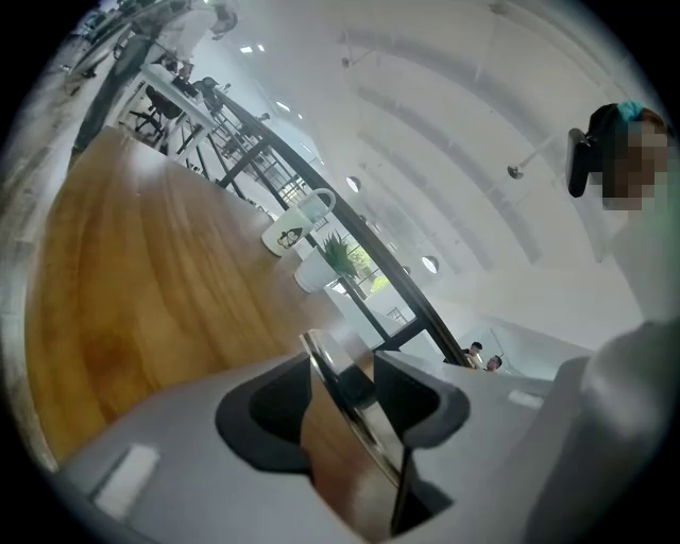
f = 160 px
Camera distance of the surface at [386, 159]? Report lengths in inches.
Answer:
141.9 in
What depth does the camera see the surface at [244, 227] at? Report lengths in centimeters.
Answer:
34.2 cm
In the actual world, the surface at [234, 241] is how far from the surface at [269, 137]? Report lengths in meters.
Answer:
0.954 m
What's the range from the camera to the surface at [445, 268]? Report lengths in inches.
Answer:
169.1 in
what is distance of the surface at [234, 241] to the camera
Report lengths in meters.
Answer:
0.271 m
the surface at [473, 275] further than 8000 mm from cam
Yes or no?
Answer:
No
